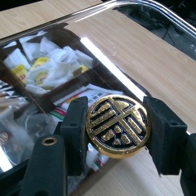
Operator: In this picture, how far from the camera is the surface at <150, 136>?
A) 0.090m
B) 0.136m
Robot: A) 0.090m
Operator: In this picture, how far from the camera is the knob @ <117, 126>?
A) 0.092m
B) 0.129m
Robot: A) 0.092m
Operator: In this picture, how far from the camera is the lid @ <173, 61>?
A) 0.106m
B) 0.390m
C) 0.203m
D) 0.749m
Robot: B) 0.390m
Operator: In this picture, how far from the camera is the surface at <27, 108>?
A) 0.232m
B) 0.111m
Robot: A) 0.232m
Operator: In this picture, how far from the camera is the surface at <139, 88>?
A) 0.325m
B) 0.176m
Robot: A) 0.325m
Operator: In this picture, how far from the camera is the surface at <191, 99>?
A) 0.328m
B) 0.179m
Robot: A) 0.328m
